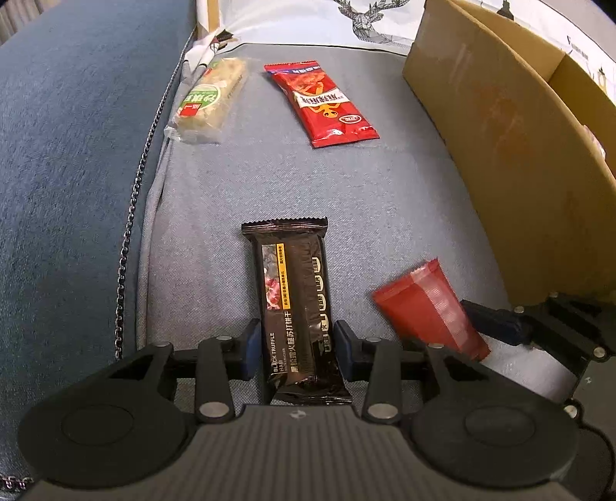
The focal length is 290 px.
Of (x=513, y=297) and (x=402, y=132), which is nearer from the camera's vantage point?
(x=513, y=297)

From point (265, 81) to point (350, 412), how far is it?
1.057 ft

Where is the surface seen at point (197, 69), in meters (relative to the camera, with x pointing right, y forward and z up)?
(-0.128, 0.284, 0.236)

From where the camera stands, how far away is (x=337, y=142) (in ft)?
0.763

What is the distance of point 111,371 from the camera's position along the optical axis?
72mm

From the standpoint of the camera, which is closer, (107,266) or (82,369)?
(82,369)

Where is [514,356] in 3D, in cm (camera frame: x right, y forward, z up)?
(16.5, 16.4, -7.5)

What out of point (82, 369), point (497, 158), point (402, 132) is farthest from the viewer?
point (402, 132)

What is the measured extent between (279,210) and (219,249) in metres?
0.052

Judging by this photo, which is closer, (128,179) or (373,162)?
(128,179)

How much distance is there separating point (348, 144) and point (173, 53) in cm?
21.6

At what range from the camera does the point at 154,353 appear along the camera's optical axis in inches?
3.36

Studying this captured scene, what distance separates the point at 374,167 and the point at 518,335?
17.3cm

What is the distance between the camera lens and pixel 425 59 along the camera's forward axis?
9.56 inches

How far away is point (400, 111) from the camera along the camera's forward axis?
0.268 meters

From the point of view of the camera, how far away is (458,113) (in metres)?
0.219

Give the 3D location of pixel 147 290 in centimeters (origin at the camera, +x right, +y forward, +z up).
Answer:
(-9.9, 16.7, -2.1)

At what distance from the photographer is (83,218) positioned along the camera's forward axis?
111 mm

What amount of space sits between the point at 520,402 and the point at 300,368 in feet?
0.360

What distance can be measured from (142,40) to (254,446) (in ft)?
0.884

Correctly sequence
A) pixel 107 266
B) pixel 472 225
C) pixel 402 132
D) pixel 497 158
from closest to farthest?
pixel 107 266 → pixel 497 158 → pixel 472 225 → pixel 402 132

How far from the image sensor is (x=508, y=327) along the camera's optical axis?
0.132m

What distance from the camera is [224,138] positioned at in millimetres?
238
